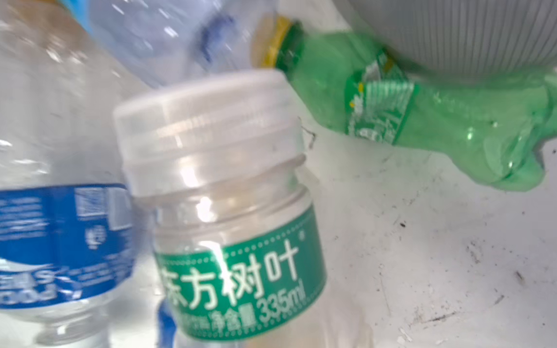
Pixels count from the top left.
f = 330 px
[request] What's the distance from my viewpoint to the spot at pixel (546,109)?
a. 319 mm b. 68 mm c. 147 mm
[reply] c
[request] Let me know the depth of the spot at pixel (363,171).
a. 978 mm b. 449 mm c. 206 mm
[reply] c
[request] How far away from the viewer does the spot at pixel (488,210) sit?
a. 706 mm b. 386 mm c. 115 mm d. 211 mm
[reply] d
